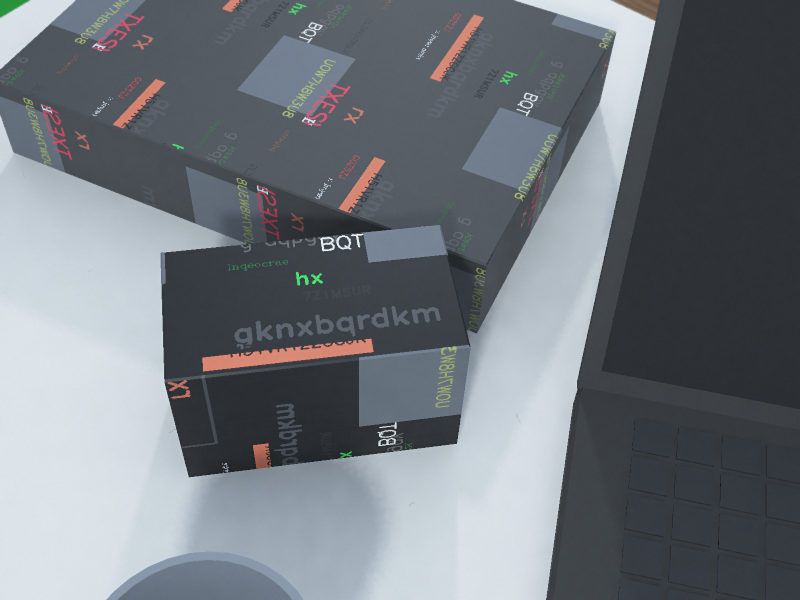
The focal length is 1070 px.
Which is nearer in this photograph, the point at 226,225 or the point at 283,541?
the point at 283,541

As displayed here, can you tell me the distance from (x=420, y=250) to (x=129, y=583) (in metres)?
0.177

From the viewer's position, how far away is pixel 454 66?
1.818 ft

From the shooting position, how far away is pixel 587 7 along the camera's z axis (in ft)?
2.206

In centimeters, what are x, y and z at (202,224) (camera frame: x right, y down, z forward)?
(-10.1, -3.9, 54.7)

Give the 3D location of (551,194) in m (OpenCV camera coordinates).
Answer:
(0.081, -0.056, 0.571)

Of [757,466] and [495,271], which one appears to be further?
[495,271]

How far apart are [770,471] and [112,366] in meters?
0.297

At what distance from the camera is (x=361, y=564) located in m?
0.439

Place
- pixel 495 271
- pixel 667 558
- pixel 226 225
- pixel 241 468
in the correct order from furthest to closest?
pixel 226 225 → pixel 495 271 → pixel 241 468 → pixel 667 558

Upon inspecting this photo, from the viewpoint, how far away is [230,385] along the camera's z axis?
0.410 meters

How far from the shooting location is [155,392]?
0.487 metres

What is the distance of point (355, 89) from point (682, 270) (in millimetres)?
191

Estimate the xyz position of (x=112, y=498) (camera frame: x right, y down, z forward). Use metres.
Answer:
(-0.122, 0.084, 0.454)

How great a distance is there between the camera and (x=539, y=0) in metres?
0.675

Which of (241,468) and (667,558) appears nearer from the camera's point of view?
(667,558)

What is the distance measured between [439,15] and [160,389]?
25.2 cm

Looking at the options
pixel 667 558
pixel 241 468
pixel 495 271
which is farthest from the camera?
pixel 495 271

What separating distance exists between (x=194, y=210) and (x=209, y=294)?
125mm

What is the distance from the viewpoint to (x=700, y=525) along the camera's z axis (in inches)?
17.32

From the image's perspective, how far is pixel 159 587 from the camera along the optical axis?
35.7 cm

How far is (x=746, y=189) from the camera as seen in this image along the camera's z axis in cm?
44.0
